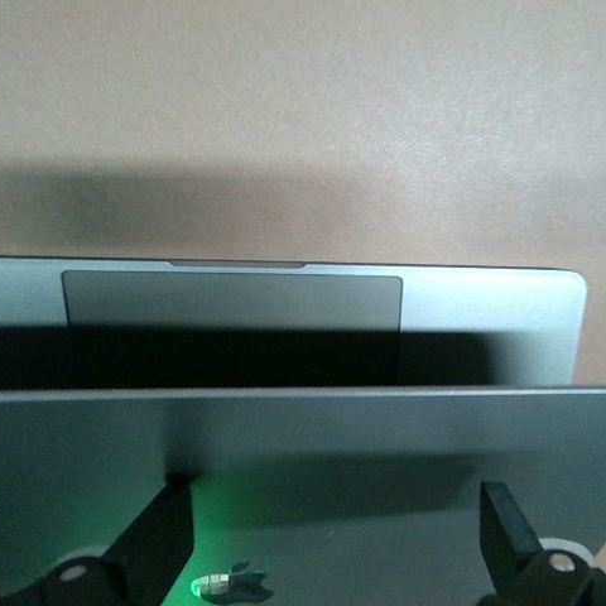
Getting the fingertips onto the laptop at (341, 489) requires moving 0 centimetres to the right, 1 centimetre up and 1 centimetre back.
